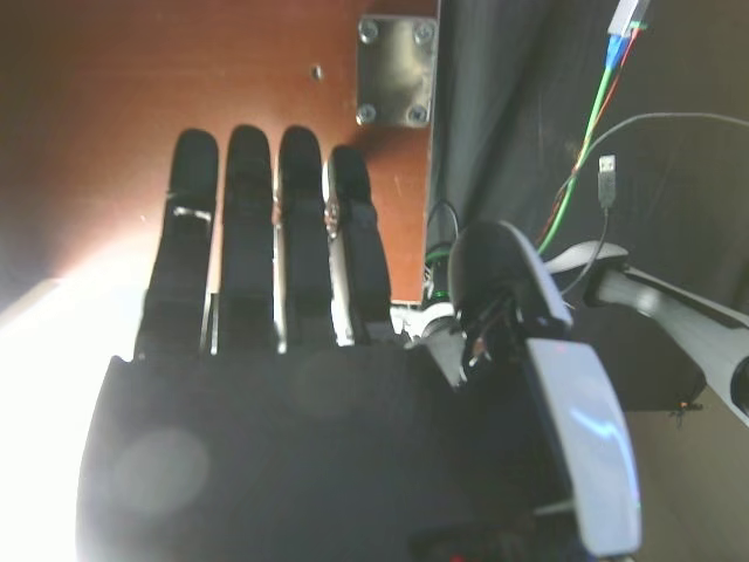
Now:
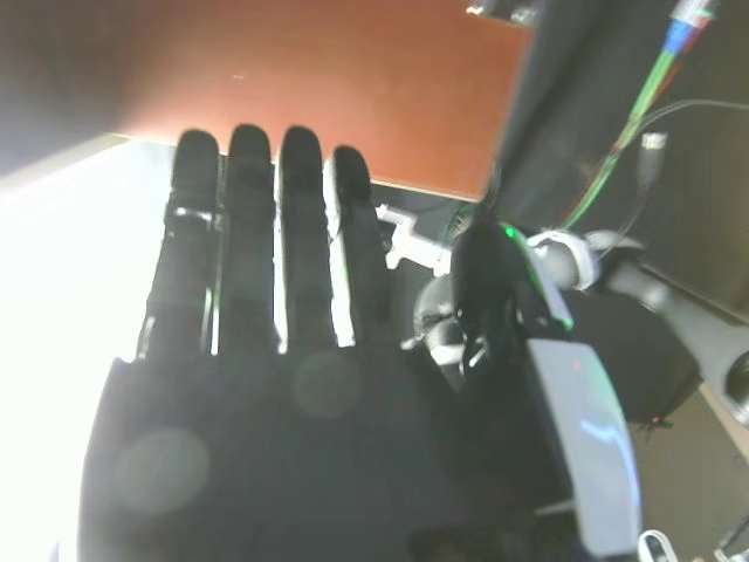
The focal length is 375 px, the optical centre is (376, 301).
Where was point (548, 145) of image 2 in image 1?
[516, 158]
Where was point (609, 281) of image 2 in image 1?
[598, 292]
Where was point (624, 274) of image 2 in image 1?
[612, 283]
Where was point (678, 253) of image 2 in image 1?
[671, 238]
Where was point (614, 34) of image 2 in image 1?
[560, 40]
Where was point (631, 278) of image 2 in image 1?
[620, 286]
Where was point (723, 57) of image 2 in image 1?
[676, 40]
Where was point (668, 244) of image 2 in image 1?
[660, 230]
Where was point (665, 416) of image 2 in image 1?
[692, 400]
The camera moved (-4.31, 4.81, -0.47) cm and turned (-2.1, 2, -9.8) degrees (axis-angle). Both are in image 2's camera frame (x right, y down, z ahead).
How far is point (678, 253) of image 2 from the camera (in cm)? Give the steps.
Same point in image 1: (671, 238)
Lens distortion: too large to triangulate
Depth ≈ 79.1 cm
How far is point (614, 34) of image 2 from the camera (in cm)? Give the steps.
Same point in image 1: (560, 40)
Lens distortion: too large to triangulate
Depth ≈ 56.4 cm
